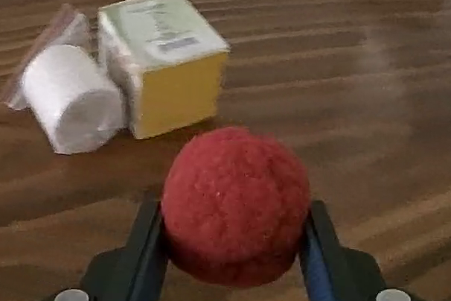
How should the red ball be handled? Grip it gently from both sides so its soft-looking surface isn't squashed.
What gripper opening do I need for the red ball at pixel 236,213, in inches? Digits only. 1.3
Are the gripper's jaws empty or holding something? Holding something
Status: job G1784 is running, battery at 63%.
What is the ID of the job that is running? G1784
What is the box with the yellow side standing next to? It is next to a white cylinder-shaped item with clear plastic around it.
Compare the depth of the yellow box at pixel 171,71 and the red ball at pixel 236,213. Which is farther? yellow box
